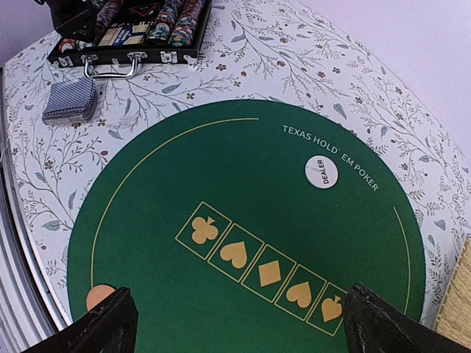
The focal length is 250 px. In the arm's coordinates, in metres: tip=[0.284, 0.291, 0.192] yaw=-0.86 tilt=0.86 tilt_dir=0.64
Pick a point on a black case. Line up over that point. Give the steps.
Black case: pixel (164, 53)
Where the gripper would land: (226, 289)
Offset right in the picture ≈ -0.099 m
Offset up in the picture ≈ 0.332 m
Picture right, in the arm's axes = (cos(yaw), sin(yaw)) = (cos(-0.86), sin(-0.86)) = (0.652, -0.758)
Picture up, in the arm's axes = (-sin(yaw), cos(yaw)) = (0.758, 0.652)
Move = offset right × picture right + offset up × picture up = -0.099 × (0.652, -0.758) + 0.332 × (0.758, 0.652) = (0.187, 0.292) m
Target = tip + move = (0.284, 0.291) + (0.187, 0.292) = (0.471, 0.583) m
Length of the move = √(0.187² + 0.292²) = 0.347 m
Lined up to begin with (within 0.02 m)? 0.347 ≥ 0.02, so no
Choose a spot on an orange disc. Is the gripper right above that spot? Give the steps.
Orange disc: pixel (100, 292)
Where the gripper would land: (226, 289)
Offset right in the picture ≈ -0.146 m
Offset up in the picture ≈ -0.014 m
Picture right, in the arm's axes = (cos(yaw), sin(yaw)) = (cos(-0.86), sin(-0.86)) = (0.652, -0.758)
Picture up, in the arm's axes = (-sin(yaw), cos(yaw)) = (0.758, 0.652)
Move = offset right × picture right + offset up × picture up = -0.146 × (0.652, -0.758) + (-0.014) × (0.758, 0.652) = (-0.106, 0.102) m
Target = tip + move = (0.284, 0.291) + (-0.106, 0.102) = (0.178, 0.393) m
Length of the move = √((-0.106)² + 0.102²) = 0.147 m
Lined up (within 0.02 m)? 0.147 ≥ 0.02, so no
